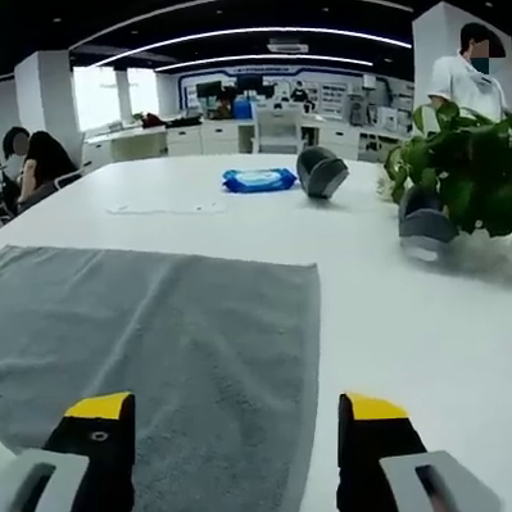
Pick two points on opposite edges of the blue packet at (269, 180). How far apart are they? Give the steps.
Physical size ~ 18.2 cm
Endpoints: (222, 182), (297, 179)
Size in pixels = sqrt((297 - 222)**2 + (182 - 179)**2) = 75 px
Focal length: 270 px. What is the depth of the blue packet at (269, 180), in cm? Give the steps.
Distance = focal length * physical size / size in pixels = 270 * 18.2 / 75 = 65.5 cm
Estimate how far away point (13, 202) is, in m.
1.776
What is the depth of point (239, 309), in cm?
29.8
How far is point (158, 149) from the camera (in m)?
3.715
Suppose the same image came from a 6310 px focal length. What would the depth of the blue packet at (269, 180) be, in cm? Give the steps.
Distance = focal length * physical size / size in pixels = 6310 * 18.2 / 75 = 1531.2 cm
